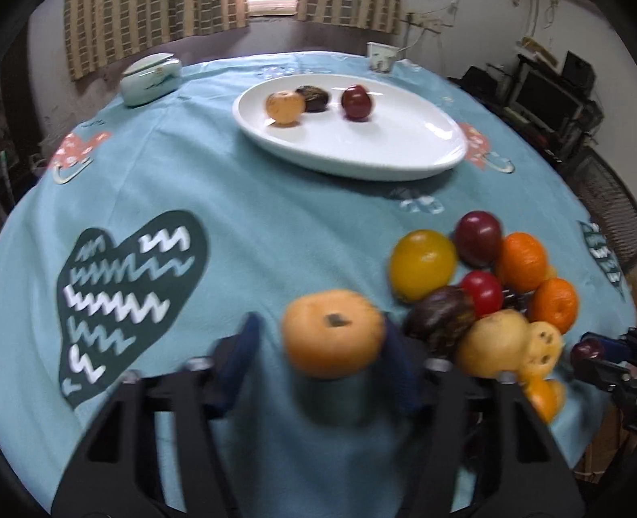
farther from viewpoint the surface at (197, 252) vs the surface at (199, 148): surface at (199, 148)
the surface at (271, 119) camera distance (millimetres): 236
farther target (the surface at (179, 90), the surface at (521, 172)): surface at (179, 90)
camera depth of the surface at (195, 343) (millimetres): 114
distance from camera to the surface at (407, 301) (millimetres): 125
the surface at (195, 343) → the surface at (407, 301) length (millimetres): 115
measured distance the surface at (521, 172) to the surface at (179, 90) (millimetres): 606
